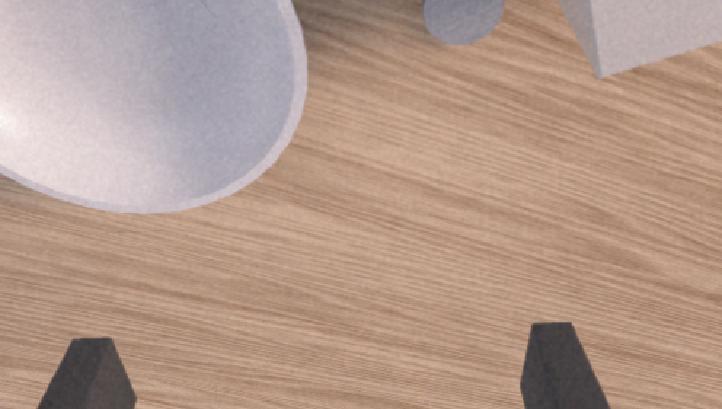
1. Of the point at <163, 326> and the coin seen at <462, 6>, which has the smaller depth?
Closer: the coin seen at <462, 6>
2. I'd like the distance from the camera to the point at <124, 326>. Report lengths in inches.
I'd say 10.6 in.
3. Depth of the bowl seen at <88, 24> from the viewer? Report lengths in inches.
Somewhere near 6.7 in.
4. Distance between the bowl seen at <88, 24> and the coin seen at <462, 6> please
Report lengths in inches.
roughly 3.9 in
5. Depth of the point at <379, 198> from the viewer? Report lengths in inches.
Estimated at 8.7 in.
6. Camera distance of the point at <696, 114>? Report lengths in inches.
I'd say 7.8 in.
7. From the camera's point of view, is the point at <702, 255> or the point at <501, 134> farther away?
The point at <702, 255>, by depth.
